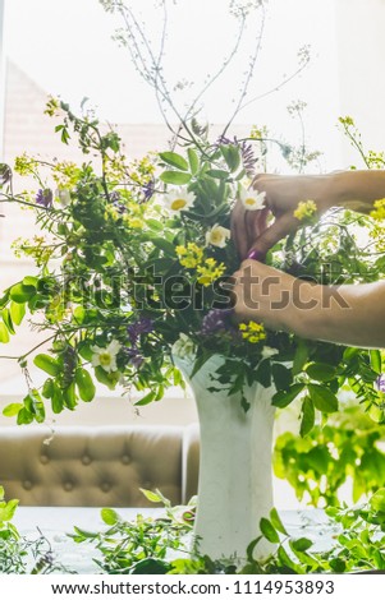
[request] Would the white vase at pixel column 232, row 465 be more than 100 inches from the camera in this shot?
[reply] Nope
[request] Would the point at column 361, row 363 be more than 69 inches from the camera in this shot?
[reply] Nope
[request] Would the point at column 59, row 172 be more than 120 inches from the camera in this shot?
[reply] Nope
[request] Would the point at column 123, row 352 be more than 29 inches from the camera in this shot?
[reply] Yep
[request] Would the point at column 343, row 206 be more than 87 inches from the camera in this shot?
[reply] Nope
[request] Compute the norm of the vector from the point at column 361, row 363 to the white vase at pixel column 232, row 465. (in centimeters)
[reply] From the point at column 361, row 363 to the white vase at pixel column 232, row 465 it is 19.9 centimeters.
